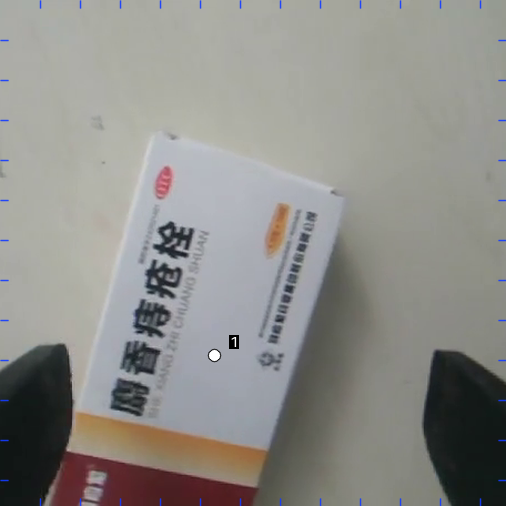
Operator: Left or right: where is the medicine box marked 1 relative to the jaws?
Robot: Left
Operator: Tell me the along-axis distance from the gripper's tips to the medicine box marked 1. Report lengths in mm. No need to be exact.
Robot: 34 millimetres
